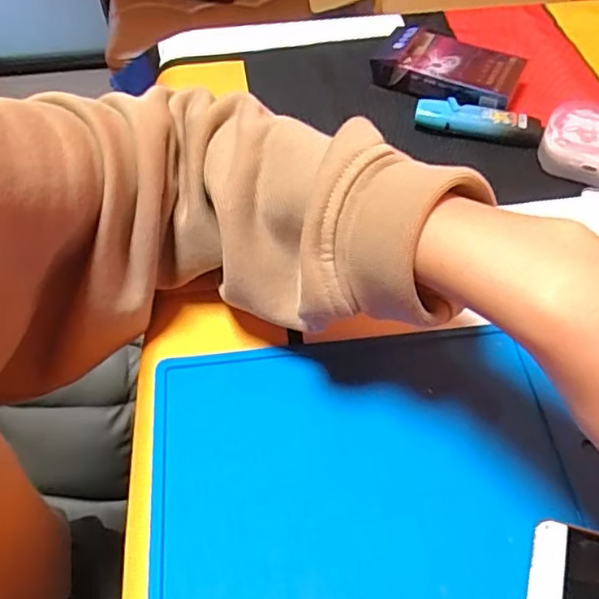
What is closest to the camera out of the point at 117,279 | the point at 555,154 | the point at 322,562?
the point at 322,562

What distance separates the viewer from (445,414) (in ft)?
0.934

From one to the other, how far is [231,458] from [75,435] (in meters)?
0.296

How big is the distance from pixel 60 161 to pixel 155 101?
0.069 metres

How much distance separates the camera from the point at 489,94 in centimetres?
40.6

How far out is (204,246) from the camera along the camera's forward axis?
290 mm

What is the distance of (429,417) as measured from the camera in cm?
28.4

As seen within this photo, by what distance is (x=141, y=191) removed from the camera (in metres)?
0.268

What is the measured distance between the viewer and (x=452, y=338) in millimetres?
310

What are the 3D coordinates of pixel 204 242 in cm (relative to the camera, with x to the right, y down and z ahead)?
(-4.6, -2.8, 28.9)

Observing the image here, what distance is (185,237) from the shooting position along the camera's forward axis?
28.9 cm

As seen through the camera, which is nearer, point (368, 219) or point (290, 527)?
point (368, 219)

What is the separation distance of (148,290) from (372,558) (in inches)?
6.39

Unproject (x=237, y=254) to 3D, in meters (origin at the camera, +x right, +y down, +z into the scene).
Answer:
(-0.029, -0.021, 0.272)

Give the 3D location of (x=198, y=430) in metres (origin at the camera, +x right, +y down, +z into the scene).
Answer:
(-0.049, 0.064, 0.287)

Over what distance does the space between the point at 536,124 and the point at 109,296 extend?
0.973 feet

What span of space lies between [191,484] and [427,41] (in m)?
0.354

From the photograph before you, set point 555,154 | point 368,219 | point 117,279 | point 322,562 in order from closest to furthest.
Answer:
1. point 368,219
2. point 322,562
3. point 117,279
4. point 555,154

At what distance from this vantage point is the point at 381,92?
442 mm

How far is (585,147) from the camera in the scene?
0.364 metres

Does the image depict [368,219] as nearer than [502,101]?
Yes

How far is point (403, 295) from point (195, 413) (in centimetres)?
12.8
